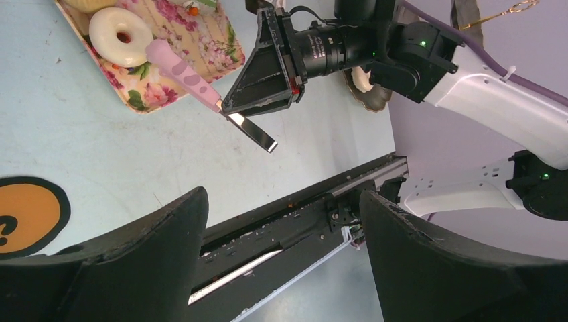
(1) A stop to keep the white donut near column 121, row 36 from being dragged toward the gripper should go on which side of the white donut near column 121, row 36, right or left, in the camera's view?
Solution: right
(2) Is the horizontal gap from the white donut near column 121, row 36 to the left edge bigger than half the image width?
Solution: no
